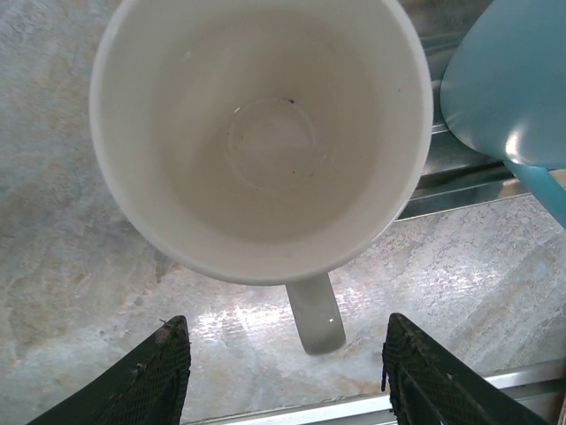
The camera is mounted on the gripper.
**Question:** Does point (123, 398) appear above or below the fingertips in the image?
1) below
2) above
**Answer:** 1

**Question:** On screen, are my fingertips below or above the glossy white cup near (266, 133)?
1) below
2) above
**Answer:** 1

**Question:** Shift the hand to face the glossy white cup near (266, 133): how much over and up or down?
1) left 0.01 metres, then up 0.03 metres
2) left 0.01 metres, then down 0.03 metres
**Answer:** 1

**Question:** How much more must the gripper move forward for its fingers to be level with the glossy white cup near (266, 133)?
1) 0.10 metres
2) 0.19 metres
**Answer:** 1

